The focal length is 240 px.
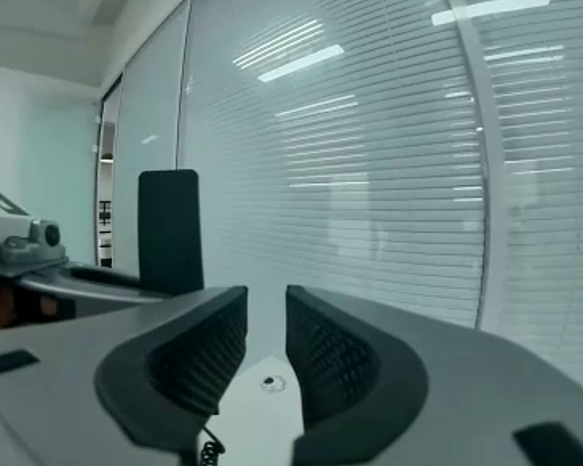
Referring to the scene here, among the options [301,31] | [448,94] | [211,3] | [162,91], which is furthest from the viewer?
[162,91]

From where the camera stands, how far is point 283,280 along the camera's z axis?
71.5 cm

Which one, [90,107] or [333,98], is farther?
[90,107]

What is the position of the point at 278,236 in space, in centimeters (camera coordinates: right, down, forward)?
(-3.6, 1.2, 70.3)

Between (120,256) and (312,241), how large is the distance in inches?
61.64

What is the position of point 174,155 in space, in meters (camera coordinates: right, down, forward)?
(-0.522, -0.330, 0.960)

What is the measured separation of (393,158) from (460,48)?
0.923 feet

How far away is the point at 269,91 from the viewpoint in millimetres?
647

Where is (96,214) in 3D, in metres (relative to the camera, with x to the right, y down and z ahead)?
(-2.189, -0.102, 2.254)

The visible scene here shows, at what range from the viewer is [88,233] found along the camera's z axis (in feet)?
7.426

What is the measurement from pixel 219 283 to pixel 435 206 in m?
0.734

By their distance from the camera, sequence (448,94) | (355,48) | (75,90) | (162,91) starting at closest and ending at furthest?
1. (448,94)
2. (355,48)
3. (162,91)
4. (75,90)

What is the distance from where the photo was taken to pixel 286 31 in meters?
0.573

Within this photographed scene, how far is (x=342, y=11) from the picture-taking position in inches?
18.51

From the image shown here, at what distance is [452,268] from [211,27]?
1.202 m

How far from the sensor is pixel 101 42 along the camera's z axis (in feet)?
5.931

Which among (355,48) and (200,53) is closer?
(355,48)

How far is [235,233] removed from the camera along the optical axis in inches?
31.57

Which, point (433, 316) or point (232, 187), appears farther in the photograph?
point (232, 187)

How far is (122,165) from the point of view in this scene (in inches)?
55.99

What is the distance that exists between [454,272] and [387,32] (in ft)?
1.824

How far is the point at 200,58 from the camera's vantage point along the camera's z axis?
0.815 m

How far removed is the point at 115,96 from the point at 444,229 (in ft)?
9.245
